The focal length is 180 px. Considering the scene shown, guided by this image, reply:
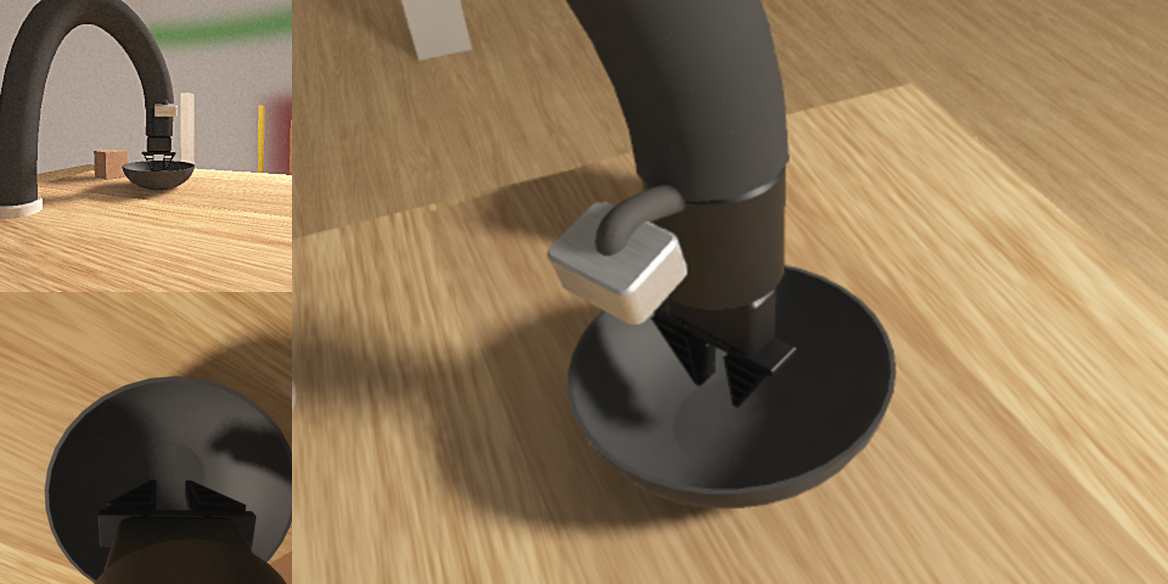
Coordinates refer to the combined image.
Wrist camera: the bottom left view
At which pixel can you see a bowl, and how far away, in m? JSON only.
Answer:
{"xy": [170, 452], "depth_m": 0.183}

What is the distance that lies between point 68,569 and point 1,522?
94mm

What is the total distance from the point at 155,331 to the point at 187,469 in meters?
0.134

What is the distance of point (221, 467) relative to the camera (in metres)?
0.181

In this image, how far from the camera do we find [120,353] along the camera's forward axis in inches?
6.64

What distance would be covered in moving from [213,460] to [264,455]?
0.152 feet

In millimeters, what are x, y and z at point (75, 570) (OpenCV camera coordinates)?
(-83, 159, 225)

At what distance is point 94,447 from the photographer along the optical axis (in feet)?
0.539

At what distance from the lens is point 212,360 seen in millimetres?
166

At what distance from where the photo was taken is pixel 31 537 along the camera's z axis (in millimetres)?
216

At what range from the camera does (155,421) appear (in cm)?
17.0

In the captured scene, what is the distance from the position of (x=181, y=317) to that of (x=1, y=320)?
6.15 inches

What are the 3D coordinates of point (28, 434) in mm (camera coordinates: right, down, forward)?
(-115, -4, 189)

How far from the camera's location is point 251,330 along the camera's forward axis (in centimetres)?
16.0

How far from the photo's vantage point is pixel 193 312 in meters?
0.159
